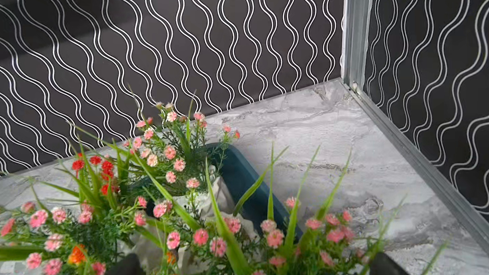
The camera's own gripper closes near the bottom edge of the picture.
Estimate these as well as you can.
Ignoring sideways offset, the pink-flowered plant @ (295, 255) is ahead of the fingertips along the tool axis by 38 mm.
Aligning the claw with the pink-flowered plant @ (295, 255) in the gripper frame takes 23 mm to the right and 41 mm down.
